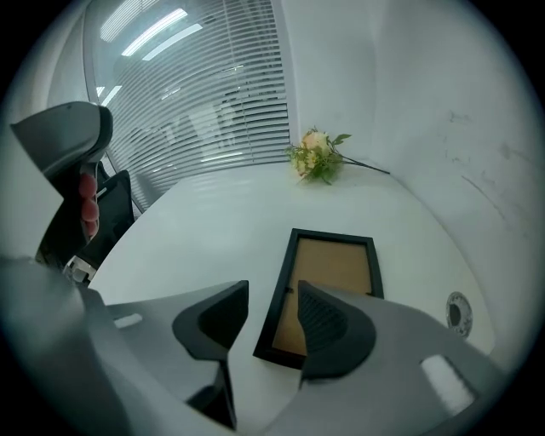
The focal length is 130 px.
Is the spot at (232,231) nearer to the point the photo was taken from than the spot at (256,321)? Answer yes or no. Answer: no
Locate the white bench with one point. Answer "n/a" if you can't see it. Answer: (212,220)
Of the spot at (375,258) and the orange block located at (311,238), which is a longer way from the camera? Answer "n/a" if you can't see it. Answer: n/a
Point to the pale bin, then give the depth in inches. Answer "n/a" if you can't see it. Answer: n/a
